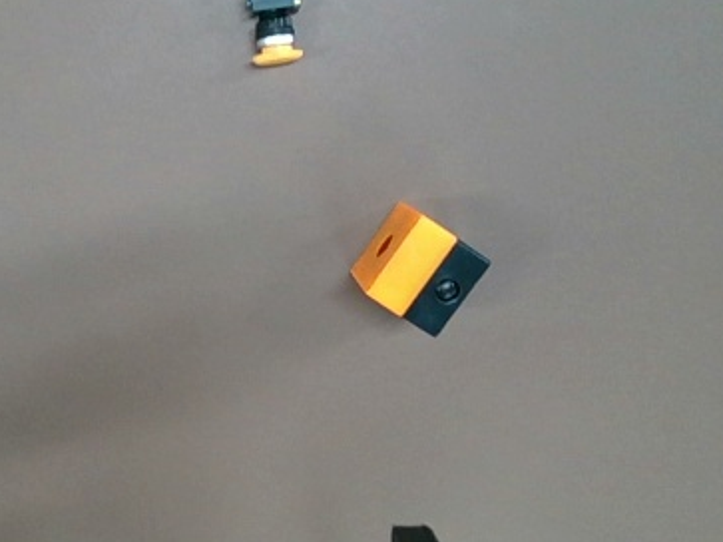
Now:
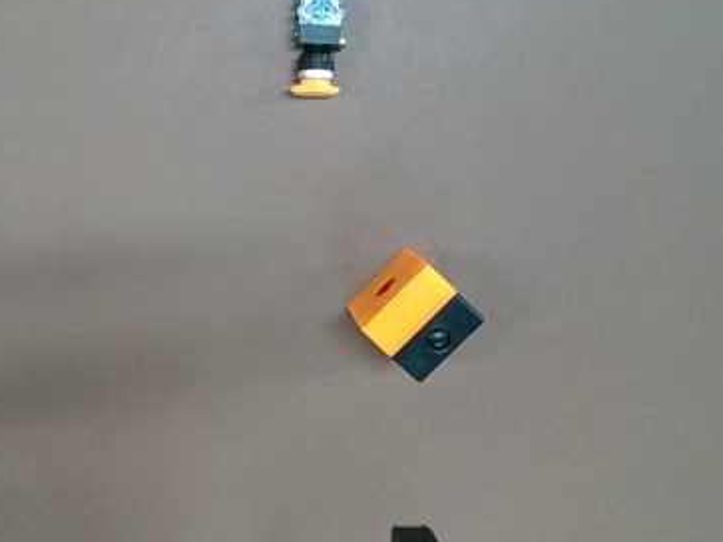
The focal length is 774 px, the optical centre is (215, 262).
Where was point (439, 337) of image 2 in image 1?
[447, 288]
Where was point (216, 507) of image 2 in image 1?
[253, 494]
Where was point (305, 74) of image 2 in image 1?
[265, 42]
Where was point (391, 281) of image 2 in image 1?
[389, 239]
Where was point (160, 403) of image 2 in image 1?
[178, 400]
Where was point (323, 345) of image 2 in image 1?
[333, 315]
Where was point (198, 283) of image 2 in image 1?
[195, 274]
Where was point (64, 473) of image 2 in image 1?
[96, 485]
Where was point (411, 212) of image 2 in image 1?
[398, 164]
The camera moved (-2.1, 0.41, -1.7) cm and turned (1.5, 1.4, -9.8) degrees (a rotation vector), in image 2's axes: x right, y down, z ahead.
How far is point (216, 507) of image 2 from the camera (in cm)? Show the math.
Same point in image 1: (253, 494)
Lens distortion: small
Corrected for the turn = (253, 494) rotated by (-1.5, -1.4, 9.8) degrees = (192, 518)
Parallax in x = 192 − 216 = -24 px
Pixels from centre = 192 − 215 = -23 px
Depth = (focal length × move right − pixels from centre × move ahead) ÷ parallax = (774 × (-2.1) − (-23) × (-1.7)) ÷ (-24) = (-1625.4 − 39.1) ÷ (-24) = -1664.5 ÷ (-24) = 69.4 cm
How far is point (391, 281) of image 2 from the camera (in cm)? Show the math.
Same point in image 1: (389, 239)
Lens distortion: small
Corrected for the turn = (389, 239) rotated by (-1.5, -1.4, 9.8) degrees = (369, 287)
Parallax in x = 369 − 391 = -22 px
Pixels from centre = 369 − 215 = 154 px
Depth = (focal length × move right − pixels from centre × move ahead) ÷ parallax = (774 × (-2.1) − 154 × (-1.7)) ÷ (-22) = (-1625.4 − (-261.8)) ÷ (-22) = -1363.6 ÷ (-22) = 62.0 cm
